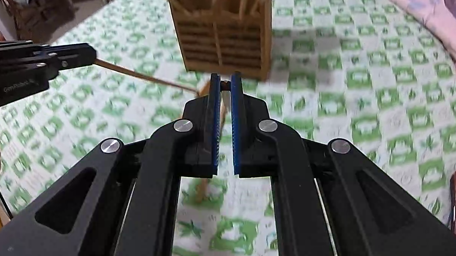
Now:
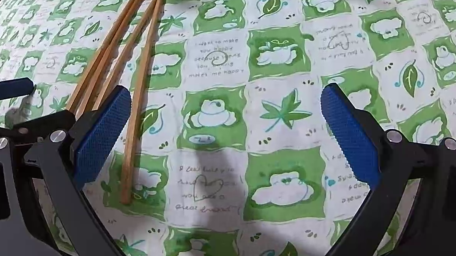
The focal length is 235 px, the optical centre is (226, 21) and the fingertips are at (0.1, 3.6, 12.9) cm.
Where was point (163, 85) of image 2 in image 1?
[229, 142]
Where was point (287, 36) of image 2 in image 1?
[305, 126]
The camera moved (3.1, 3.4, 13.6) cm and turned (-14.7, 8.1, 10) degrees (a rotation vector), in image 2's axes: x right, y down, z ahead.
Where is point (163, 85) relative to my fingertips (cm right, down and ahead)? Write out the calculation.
Match in image 1: (229, 142)
Lens distortion: too large to triangulate
Depth by eye ≈ 16.5 cm
Right of the camera ≈ -4.7 cm
Down from the camera ≈ 4.7 cm
From the fingertips = (right, down, depth) − fingertips = (-4.7, 4.7, 16.5) − (0.1, 3.6, 12.9) = (-4.8, 1.1, 3.6) cm
Between the fingers? no
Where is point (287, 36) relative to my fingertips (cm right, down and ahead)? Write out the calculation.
Match in image 1: (305, 126)
Lens distortion: too large to triangulate
Depth by eye ≈ 17.5 cm
Right of the camera ≈ 4.7 cm
Down from the camera ≈ 1.2 cm
From the fingertips = (right, down, depth) − fingertips = (4.7, 1.2, 17.5) − (0.1, 3.6, 12.9) = (4.6, -2.4, 4.6) cm
Between the fingers? no
